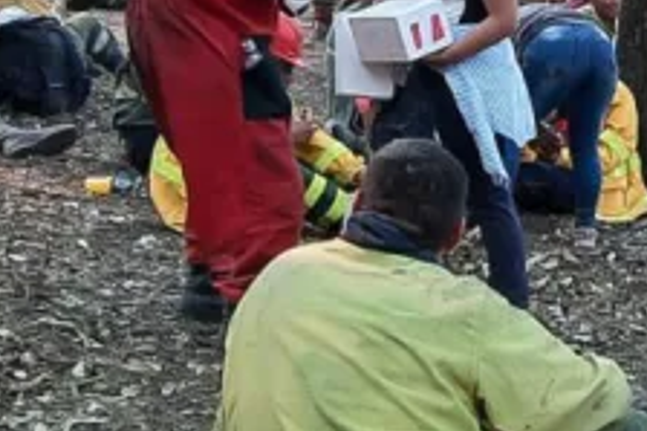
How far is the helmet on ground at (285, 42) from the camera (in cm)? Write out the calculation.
Edges: (294, 16), (284, 64)
Real size ≈ 21.5 cm
Apparent size = √((294 − 284)² + (64 − 16)²) = 49 px
Focal length ≈ 1860 px
Depth = focal length × real size / apparent size = 1860 × 21.5 / 49 = 816.1 cm
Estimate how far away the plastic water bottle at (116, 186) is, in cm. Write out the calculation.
Edges: (82, 188), (142, 181)
Real size ≈ 29.1 cm
Apparent size = √((142 − 82)² + (188 − 181)²) = 60 px
Depth = focal length × real size / apparent size = 1860 × 29.1 / 60 = 902.1 cm
